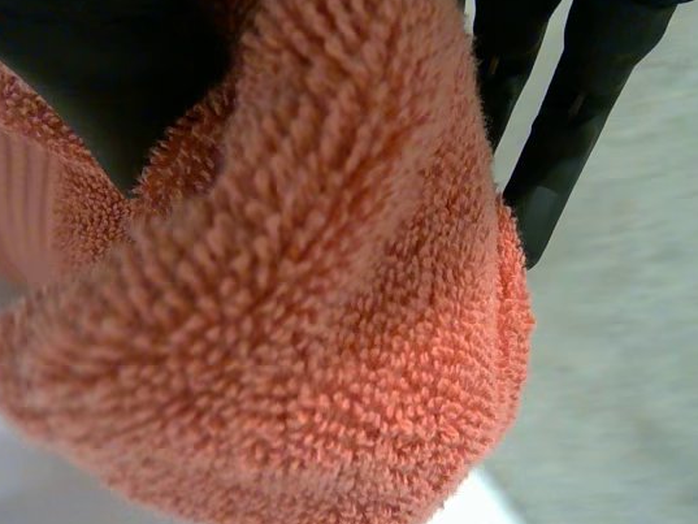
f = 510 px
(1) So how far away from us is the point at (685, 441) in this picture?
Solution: 47.2 centimeters
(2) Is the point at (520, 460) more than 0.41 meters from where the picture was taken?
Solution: Yes
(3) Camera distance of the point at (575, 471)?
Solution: 50.6 centimeters
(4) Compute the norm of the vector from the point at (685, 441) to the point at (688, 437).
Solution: 0.4 centimeters
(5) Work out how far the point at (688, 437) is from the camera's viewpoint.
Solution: 47.1 centimeters
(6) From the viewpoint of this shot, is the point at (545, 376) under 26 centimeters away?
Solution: No
